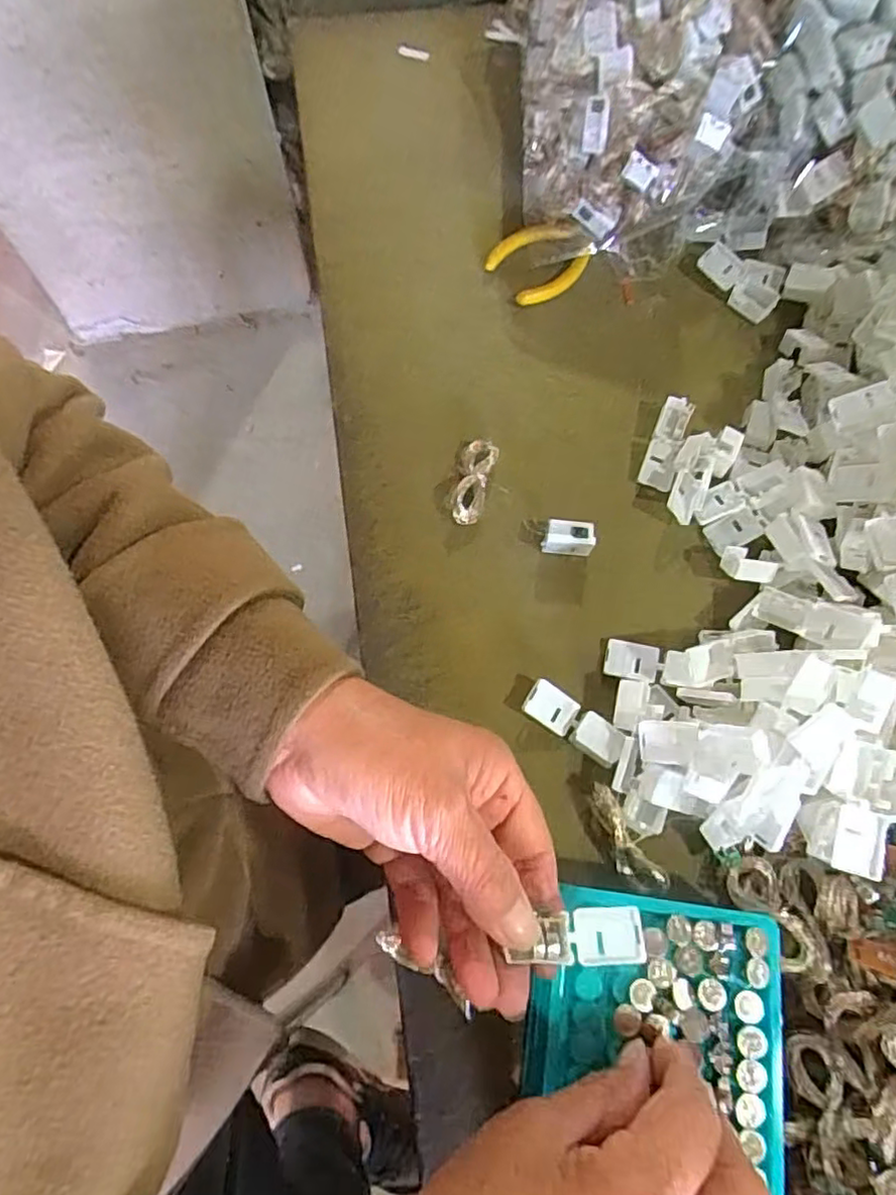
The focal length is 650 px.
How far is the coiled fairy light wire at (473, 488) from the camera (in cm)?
36.2
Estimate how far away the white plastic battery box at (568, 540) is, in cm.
35.0
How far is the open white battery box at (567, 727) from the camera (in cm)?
32.4
